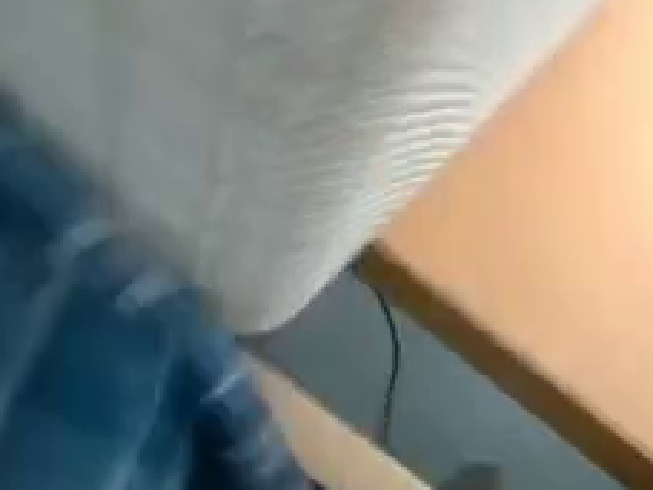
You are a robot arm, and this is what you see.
(1) distance from camera to the surface at (313, 273)? I need it in centimeters. A rough figure will do. Reply in plain English.
Solution: The surface at (313, 273) sits about 24 cm away.
(2) Please tell me the depth of the surface at (270, 382) as seen from the camera. I need it in centimeters. A rough figure will do. Reply in plain English.
Solution: Its depth is about 27 cm.
(3) Range to the surface at (356, 330)? I need it in centimeters. A rough figure will do. Reply in plain English.
Solution: About 29 cm from the camera.
(4) What's the 3D distance the surface at (67, 81) to the surface at (270, 382)? I need it in centimeters. A rough figure will do. Reply in plain English.
Solution: Just about 11 cm.
(5) Is the surface at (201, 55) more distant from the camera than 36 cm? (yes/no)
Solution: no
(6) distance camera the surface at (213, 55)
I need it in centimeters. A rough figure will do. Reply in plain English.
Solution: Estimated at 16 cm.
(7) Measure the surface at (356, 330) to the surface at (213, 55), straight line. I need it in centimeters. A rough figure will do. Reply in plain English.
Solution: That's roughly 15 cm.
(8) Which is the far one, the surface at (67, 81) or the surface at (459, 179)? Reply in plain English.
Solution: The surface at (459, 179) is further away.
